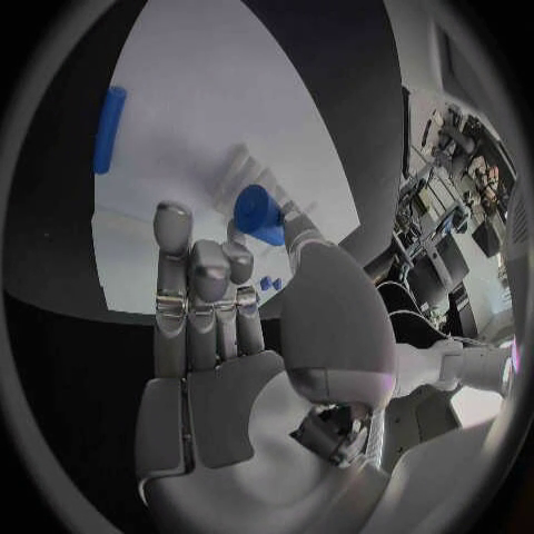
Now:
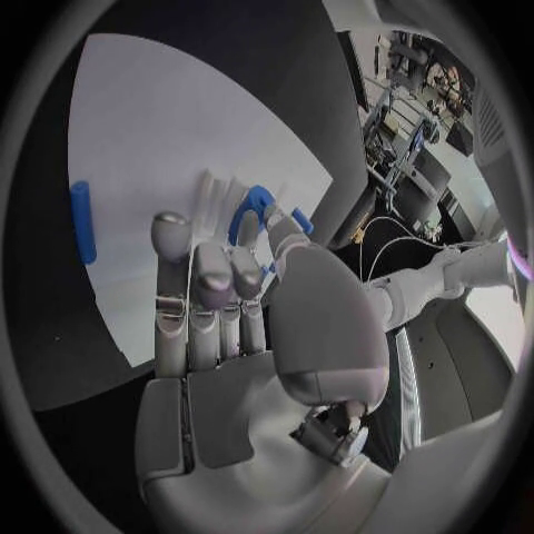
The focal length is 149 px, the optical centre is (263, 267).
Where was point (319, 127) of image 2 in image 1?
[362, 163]
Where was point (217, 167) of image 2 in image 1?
[255, 149]
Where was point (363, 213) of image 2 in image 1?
[376, 274]
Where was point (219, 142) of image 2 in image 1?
[265, 125]
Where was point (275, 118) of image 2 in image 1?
[324, 131]
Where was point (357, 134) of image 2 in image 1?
[394, 190]
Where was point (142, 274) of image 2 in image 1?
[147, 219]
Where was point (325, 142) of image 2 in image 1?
[363, 182]
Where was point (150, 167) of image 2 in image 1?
[190, 113]
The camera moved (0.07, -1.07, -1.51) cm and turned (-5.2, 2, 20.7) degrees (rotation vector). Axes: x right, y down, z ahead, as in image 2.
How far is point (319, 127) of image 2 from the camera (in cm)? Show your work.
In image 1: (362, 163)
Lens distortion: too large to triangulate
Depth ≈ 16.7 cm
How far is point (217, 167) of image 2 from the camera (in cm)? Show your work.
In image 1: (255, 149)
Lens distortion: too large to triangulate
Depth ≈ 12.2 cm
